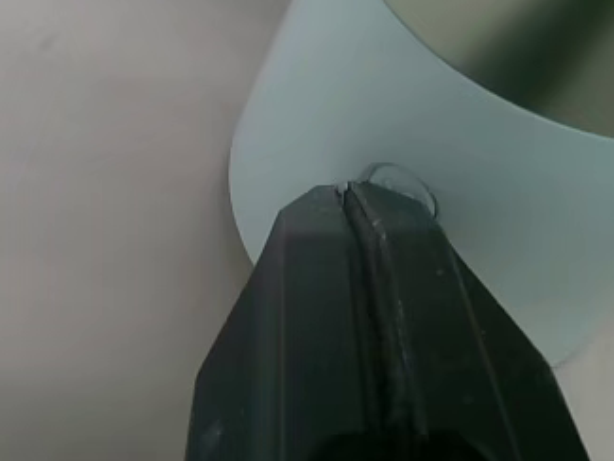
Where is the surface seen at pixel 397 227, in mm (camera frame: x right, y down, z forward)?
(10, 0, 86)

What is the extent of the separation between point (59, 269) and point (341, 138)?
5.4 cm

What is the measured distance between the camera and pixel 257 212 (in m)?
0.119

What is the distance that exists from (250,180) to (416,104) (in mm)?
40

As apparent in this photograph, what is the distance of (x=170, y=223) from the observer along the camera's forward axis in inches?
5.11

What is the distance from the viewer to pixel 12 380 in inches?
4.36

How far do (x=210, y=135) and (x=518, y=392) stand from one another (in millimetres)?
92

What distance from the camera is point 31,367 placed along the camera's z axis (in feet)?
0.368

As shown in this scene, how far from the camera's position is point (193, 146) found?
0.140 metres

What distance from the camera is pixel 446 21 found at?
0.082 meters

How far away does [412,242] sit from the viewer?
0.272 feet

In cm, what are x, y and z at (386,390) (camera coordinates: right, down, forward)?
(0.7, 1.3, 6.3)

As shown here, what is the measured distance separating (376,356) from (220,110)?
0.089 metres

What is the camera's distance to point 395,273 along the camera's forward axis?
2.99 inches

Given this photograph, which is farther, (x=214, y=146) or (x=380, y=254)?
(x=214, y=146)

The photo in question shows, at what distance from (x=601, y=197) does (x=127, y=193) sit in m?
0.079

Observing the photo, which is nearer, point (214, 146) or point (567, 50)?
point (567, 50)

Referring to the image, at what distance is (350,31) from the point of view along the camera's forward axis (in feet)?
0.303

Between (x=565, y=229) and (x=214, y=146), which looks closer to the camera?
(x=565, y=229)

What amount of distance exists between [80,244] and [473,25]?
7.6 cm

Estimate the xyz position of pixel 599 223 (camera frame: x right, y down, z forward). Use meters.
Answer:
(0.038, -0.001, 0.096)
